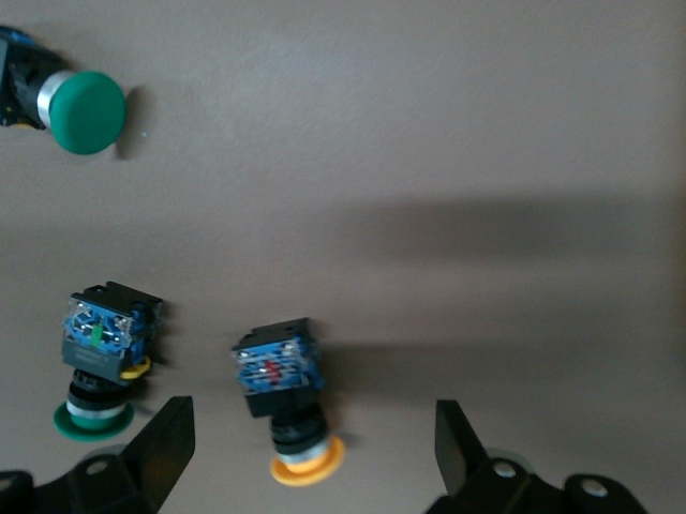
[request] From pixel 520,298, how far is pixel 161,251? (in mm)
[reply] ~186 mm.
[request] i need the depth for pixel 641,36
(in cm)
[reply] ~16.9 cm.
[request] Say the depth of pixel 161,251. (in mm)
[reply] ~220 mm.
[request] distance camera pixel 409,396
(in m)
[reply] ~0.222 m.
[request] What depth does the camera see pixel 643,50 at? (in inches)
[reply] ~6.7 in.
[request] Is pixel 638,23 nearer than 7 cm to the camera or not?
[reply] No.
